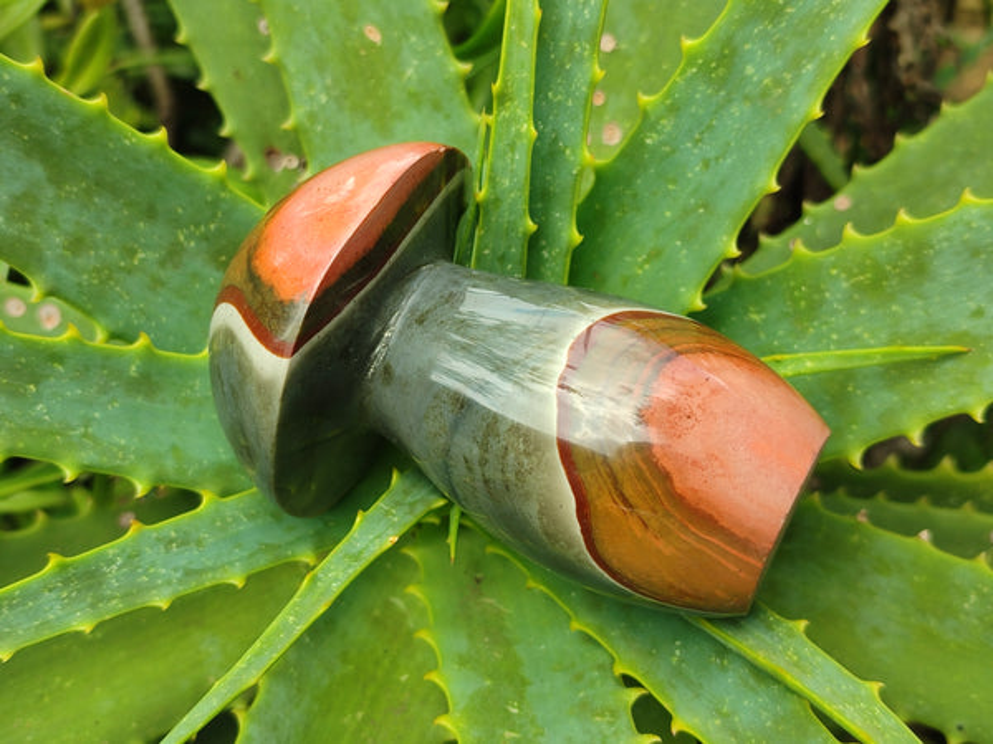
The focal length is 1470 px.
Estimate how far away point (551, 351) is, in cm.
25.8
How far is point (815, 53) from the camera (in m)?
0.299
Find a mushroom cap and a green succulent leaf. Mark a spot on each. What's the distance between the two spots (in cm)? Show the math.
Mushroom cap: pixel (325, 314), depth ≈ 26.3 cm
Green succulent leaf: pixel (854, 357), depth ≈ 27.8 cm
Difference across the image ≈ 9.9 cm
Depth difference = 27.8 − 26.3 = 1.5 cm
Distance = √(difference across the image² + depth difference²) = √(9.9² + 1.5²) = 10.0 cm
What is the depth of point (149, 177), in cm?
31.6
